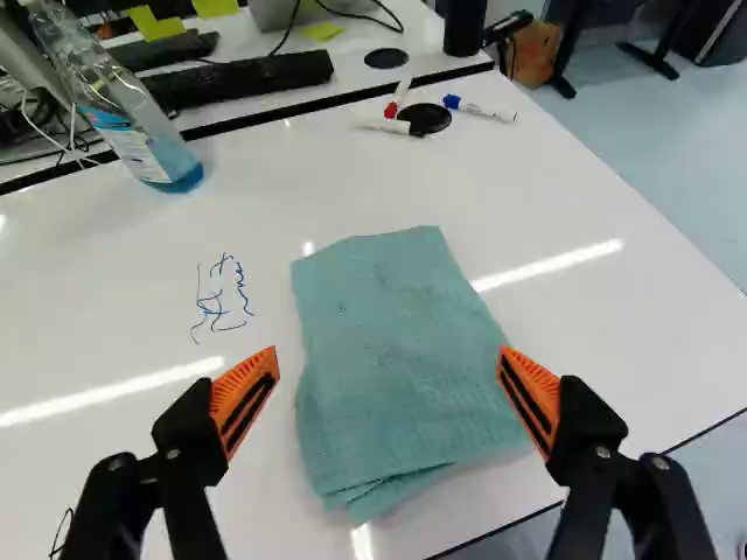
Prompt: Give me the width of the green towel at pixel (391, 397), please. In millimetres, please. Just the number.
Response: 190

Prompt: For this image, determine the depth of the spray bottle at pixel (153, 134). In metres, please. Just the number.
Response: 0.331

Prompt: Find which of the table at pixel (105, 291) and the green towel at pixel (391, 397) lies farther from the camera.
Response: table

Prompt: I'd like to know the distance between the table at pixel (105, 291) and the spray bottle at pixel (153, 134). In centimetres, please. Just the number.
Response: 19.6

